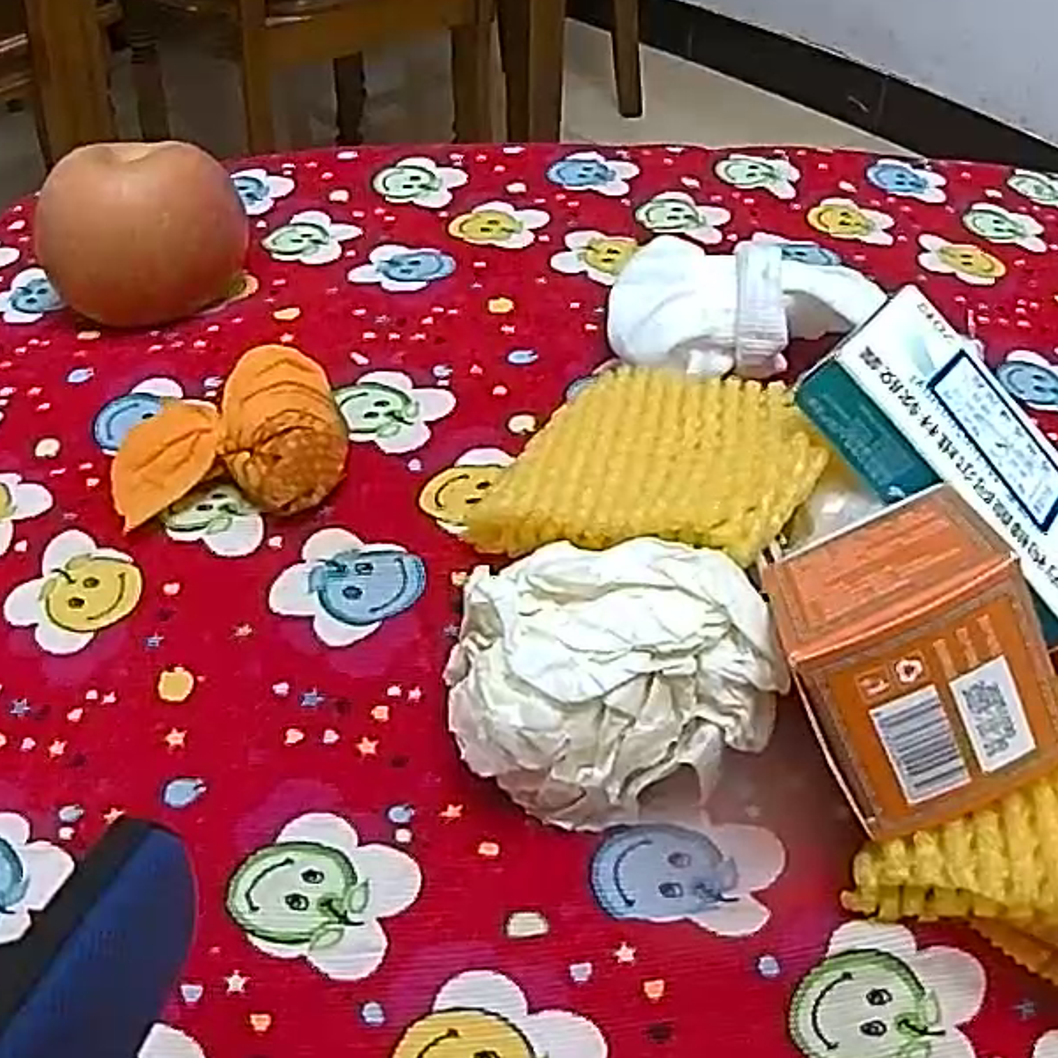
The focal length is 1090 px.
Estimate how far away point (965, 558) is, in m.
0.186
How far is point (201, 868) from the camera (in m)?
0.197
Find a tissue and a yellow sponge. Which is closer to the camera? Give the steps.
Tissue: pixel (599, 676), depth: about 19.6 cm
Yellow sponge: pixel (639, 455), depth: about 26.3 cm
Compare the depths: 19.6 < 26.3
Answer: tissue
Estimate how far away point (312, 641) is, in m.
0.246
